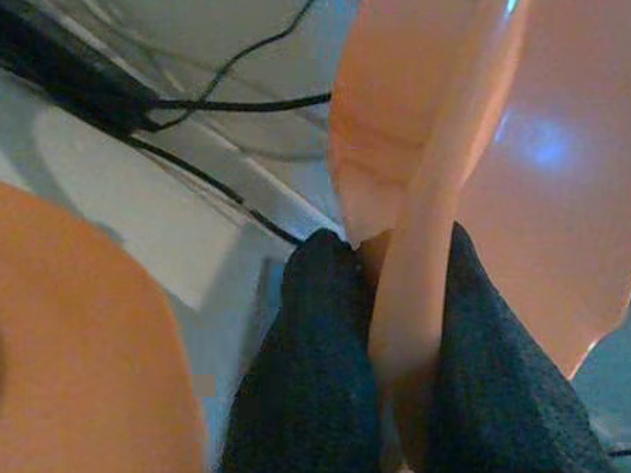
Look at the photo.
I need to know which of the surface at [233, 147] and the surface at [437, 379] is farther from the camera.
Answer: surface at [233, 147]
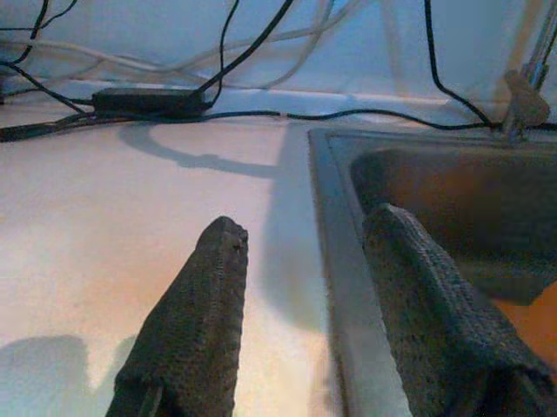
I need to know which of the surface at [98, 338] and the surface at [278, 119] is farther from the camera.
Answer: surface at [278, 119]
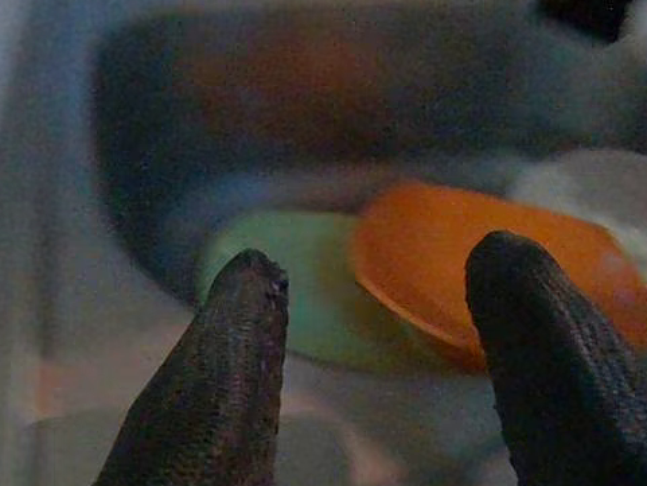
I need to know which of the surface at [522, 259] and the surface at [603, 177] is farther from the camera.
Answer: surface at [603, 177]
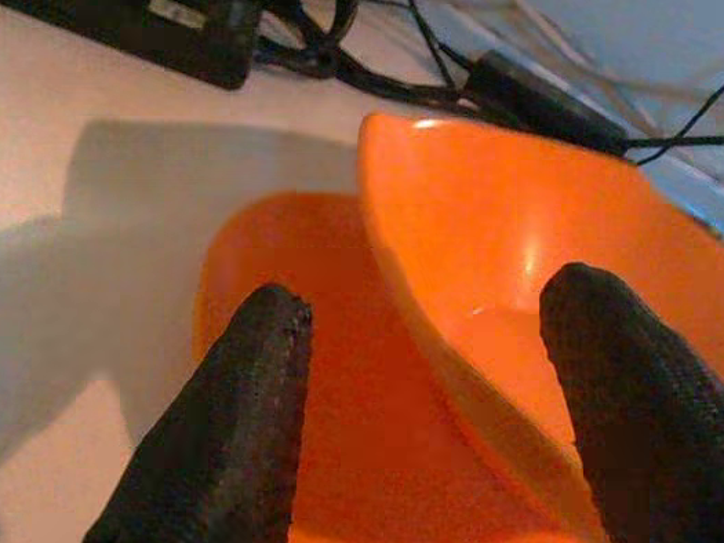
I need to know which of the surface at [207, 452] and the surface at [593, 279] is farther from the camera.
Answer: surface at [593, 279]
